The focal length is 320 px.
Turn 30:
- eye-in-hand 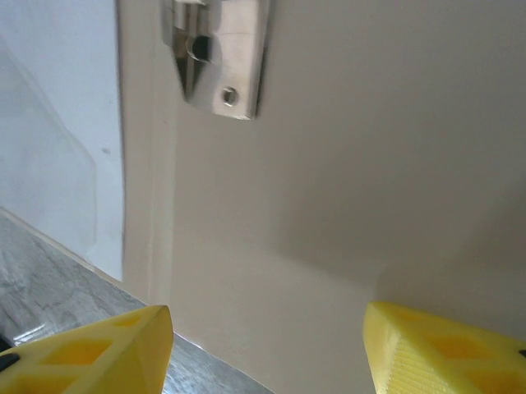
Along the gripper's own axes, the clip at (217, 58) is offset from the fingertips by 17 millimetres to the left, 68 millimetres up and 50 millimetres forward.
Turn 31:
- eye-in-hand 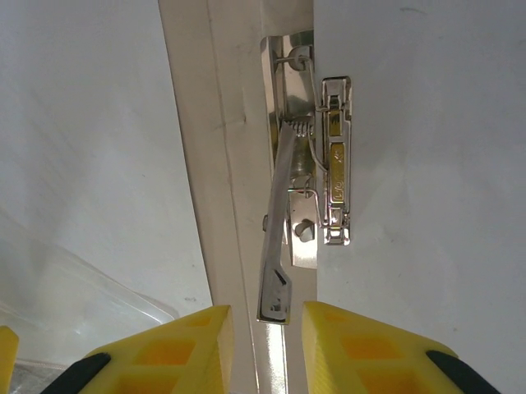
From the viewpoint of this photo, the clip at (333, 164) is 133 millimetres away.
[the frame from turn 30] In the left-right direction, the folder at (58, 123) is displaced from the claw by 113 millimetres to the left.
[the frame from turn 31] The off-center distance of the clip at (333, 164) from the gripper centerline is 28 millimetres to the right.
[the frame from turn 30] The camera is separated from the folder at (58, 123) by 174 millimetres.
